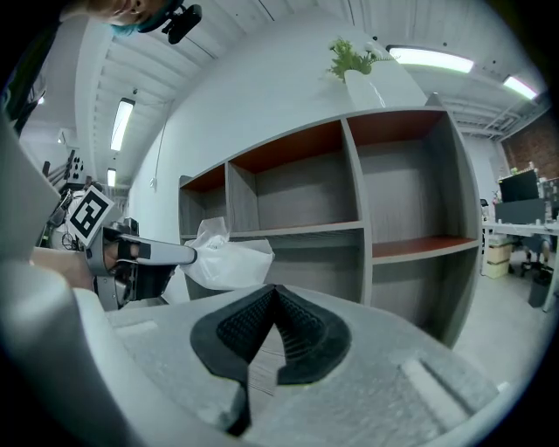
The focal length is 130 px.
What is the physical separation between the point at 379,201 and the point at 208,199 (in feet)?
2.102

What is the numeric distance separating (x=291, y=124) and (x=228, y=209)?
0.339m

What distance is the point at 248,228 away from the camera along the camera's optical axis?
0.387m

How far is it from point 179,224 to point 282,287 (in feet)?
1.706

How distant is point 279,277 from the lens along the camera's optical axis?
41.2 cm

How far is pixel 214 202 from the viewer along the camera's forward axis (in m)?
0.536

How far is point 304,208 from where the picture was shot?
374mm

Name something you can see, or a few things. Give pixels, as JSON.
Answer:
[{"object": "pack", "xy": [229, 262]}]

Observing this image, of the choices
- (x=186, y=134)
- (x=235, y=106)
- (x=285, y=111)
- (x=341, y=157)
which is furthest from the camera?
(x=186, y=134)

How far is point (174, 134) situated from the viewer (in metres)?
0.785

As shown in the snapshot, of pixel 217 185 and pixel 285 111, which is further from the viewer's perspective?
pixel 217 185

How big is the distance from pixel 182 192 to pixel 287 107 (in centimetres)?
52.1

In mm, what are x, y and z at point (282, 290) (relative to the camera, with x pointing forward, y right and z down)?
(99, 2, 55)

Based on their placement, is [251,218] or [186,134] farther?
[186,134]

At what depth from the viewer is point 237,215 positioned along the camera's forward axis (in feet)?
1.141

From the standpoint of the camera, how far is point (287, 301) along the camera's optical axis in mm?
87

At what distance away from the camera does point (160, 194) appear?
2.780 ft

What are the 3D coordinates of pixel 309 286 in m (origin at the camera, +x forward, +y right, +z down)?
(0.368, 0.090, 0.195)
